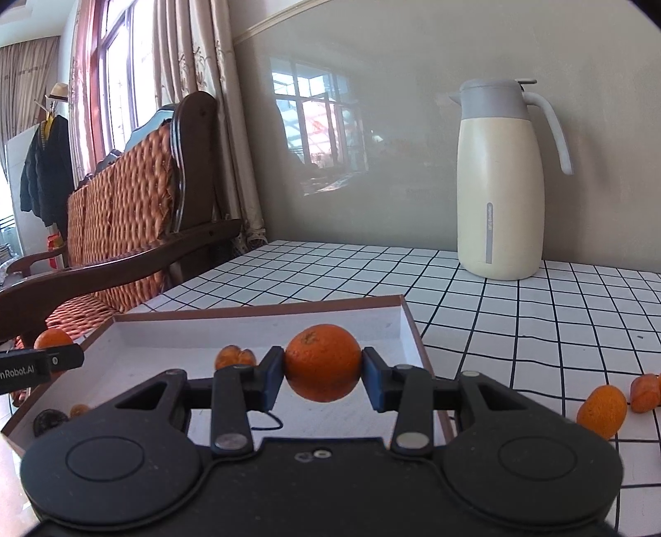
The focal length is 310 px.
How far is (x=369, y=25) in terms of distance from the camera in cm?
44.4

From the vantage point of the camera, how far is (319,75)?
54.7 cm

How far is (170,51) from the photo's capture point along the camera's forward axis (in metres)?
0.620

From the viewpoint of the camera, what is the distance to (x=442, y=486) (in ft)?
0.142

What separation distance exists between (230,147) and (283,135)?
14.1 cm

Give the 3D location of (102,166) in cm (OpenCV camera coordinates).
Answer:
(-100.3, -52.1, 105.7)

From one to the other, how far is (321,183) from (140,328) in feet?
1.570

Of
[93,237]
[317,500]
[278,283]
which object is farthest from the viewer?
[93,237]

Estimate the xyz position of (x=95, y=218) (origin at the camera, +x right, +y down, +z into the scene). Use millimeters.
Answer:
(-970, -265, 1022)

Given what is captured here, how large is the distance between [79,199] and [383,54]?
163.7 cm

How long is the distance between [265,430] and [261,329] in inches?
4.47

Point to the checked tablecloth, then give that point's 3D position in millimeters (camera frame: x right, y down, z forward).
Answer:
(537, 331), at (218, 51, 258)

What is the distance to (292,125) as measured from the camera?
2.076 ft

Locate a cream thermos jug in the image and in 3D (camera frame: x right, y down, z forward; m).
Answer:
(500, 182), at (0.222, -0.125, 0.330)

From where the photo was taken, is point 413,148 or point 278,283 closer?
point 278,283

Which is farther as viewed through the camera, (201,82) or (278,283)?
(201,82)

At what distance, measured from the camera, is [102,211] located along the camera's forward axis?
37.66 inches

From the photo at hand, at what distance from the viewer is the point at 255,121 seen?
2.228 ft

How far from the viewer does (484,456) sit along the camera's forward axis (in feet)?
0.158
